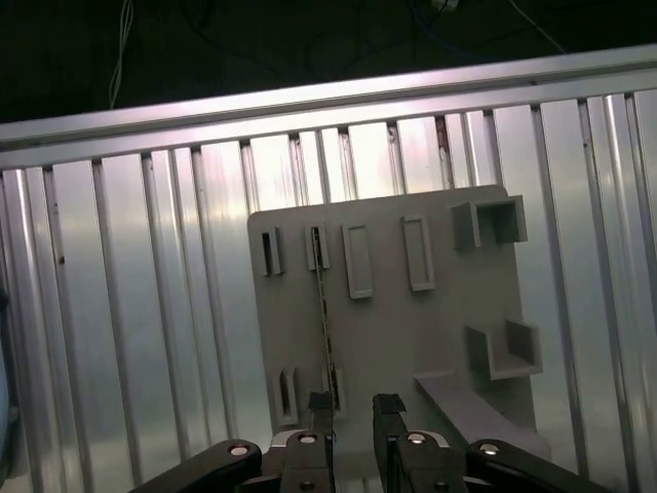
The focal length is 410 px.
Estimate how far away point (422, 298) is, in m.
0.317
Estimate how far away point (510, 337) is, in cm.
31.1
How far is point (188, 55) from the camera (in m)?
1.130
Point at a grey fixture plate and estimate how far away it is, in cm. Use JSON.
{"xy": [423, 295], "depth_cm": 31.7}
